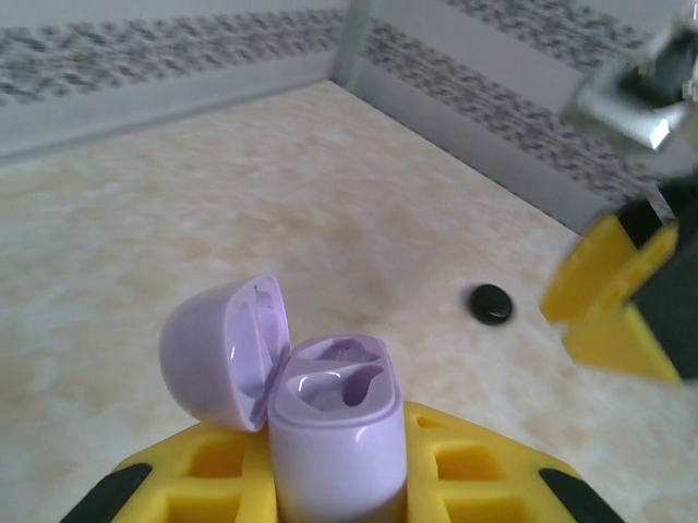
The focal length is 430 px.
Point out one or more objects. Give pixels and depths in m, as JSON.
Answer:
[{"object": "round black disc", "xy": [492, 303], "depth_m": 0.433}, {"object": "purple charging case", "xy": [336, 436], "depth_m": 0.057}]

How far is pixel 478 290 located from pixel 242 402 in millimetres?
409

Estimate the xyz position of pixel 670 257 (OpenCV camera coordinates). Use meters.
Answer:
(0.116, -0.003, 0.150)

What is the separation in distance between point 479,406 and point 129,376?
0.279m

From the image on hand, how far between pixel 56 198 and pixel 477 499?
449 mm

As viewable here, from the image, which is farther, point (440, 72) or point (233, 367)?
point (440, 72)

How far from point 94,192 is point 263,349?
1.350 ft

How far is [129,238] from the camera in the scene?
386mm

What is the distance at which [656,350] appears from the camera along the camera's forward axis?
0.506 ft

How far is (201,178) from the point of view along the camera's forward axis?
1.543 feet

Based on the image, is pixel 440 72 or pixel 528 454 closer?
pixel 528 454

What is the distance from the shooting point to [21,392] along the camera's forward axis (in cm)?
27.4

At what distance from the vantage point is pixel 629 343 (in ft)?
0.522

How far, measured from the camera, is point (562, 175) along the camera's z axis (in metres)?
0.661

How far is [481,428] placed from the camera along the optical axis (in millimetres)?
75

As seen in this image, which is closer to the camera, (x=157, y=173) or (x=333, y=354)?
(x=333, y=354)

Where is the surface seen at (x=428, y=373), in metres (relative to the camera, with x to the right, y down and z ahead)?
(0.075, 0.094, 0.375)

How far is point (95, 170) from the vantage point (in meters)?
0.433
